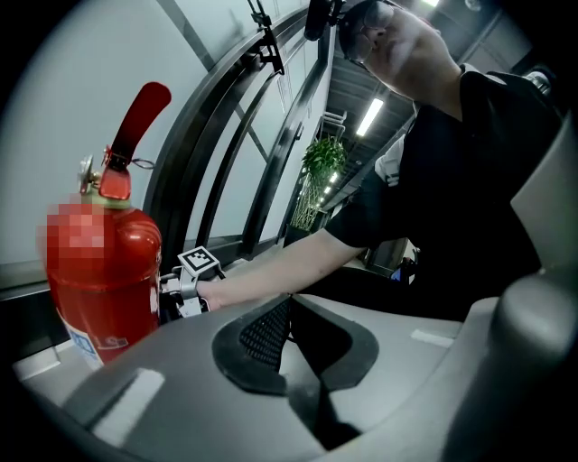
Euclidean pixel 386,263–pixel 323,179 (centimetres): 279
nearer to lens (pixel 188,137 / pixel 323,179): pixel 188,137
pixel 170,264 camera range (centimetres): 42
